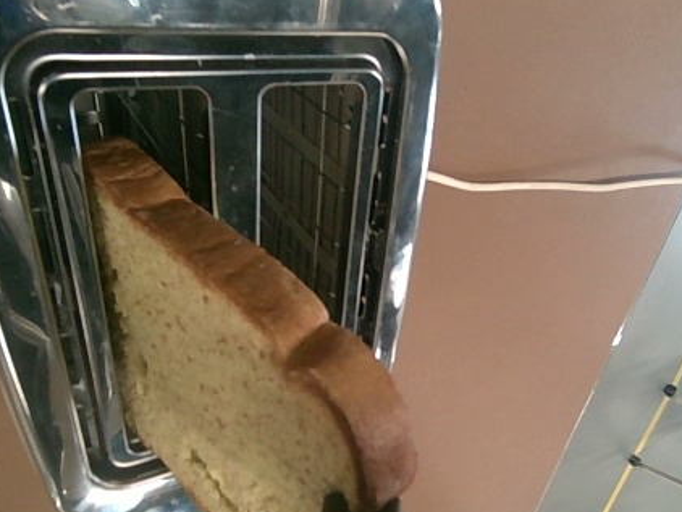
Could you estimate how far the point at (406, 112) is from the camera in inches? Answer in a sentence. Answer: In camera coordinates, the point at (406, 112) has a depth of 8.9 in.
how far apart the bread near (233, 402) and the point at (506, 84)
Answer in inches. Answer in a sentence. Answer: Measured in 3D, the distance from the bread near (233, 402) to the point at (506, 84) is 15.2 in.
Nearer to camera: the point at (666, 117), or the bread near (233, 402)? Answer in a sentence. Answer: For the point at (666, 117) versus the bread near (233, 402), closer to the camera is the bread near (233, 402).
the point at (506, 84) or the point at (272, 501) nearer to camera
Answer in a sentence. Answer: From the camera's viewpoint, the closer of the point at (506, 84) and the point at (272, 501) is the point at (272, 501).
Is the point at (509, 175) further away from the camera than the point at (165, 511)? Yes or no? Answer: yes
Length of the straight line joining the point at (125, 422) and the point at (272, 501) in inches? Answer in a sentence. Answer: In the real scene, the point at (125, 422) and the point at (272, 501) are separated by 3.6 in, point to point.
